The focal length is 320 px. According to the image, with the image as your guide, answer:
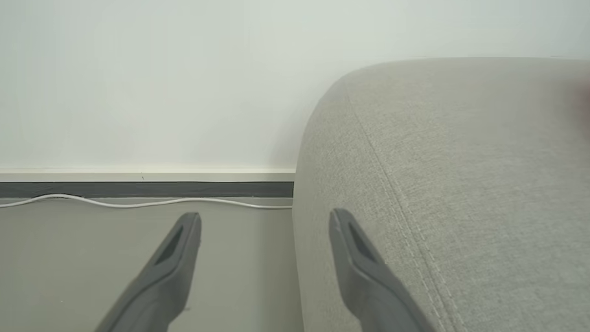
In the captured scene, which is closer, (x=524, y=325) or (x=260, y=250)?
(x=524, y=325)

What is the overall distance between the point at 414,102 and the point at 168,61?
0.402 meters

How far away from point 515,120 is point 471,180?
0.256 ft

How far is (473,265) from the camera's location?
162mm

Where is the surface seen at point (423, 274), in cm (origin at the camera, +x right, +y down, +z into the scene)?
(6.6, 5.7, 16.9)

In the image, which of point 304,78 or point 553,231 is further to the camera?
point 304,78

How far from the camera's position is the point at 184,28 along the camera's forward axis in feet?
1.605

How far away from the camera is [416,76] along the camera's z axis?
0.338 metres

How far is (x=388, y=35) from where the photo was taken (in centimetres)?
53.2

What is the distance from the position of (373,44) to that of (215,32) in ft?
0.821

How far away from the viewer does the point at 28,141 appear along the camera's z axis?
1.878 feet

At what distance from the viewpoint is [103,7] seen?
17.96 inches

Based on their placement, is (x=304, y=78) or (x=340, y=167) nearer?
(x=340, y=167)

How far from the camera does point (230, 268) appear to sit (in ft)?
1.801

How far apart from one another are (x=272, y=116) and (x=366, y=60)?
0.185m

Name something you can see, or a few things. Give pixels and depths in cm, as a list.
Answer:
- dark skirting (105,189): 65.1 cm
- grey couch (493,224): 17.5 cm
- plain pale wall (105,30): 47.6 cm

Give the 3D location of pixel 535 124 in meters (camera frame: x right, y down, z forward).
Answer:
(0.163, -0.028, 0.237)

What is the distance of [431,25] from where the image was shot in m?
0.530
